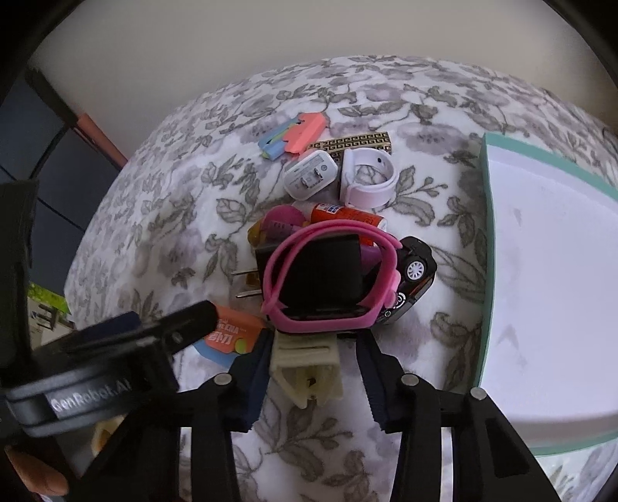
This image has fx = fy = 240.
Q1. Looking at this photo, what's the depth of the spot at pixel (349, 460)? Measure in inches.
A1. about 4.4 in

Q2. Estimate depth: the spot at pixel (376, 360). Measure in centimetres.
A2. about 8.9 cm

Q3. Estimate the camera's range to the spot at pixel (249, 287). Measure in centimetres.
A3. about 18.3 cm

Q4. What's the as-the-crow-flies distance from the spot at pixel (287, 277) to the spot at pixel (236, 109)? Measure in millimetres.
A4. about 407 mm

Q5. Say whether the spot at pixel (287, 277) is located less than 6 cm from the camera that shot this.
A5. nope

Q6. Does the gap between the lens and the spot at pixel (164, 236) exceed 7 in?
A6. yep

